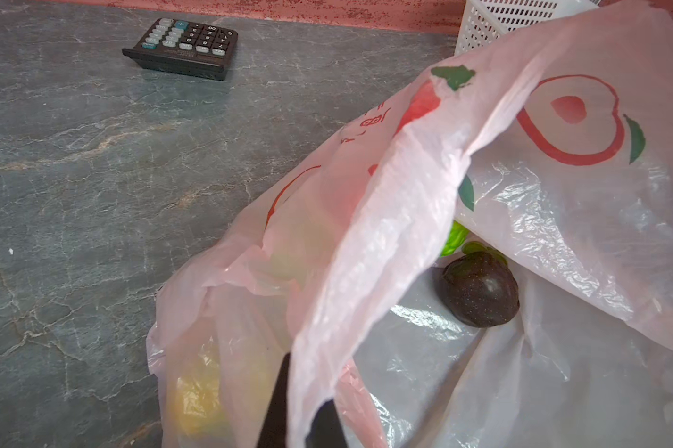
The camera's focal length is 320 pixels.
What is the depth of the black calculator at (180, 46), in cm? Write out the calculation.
Physical span ~ 11.8 cm
Edges: (140, 40), (232, 55)
Apparent span = sqrt((232 - 140)**2 + (55 - 40)**2) = 93 px
Distance from the camera = focal length * physical span / apparent span = 320 * 11.8 / 93 = 40.6 cm
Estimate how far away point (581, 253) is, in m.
0.20
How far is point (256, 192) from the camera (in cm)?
34.0
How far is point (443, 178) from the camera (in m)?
0.08
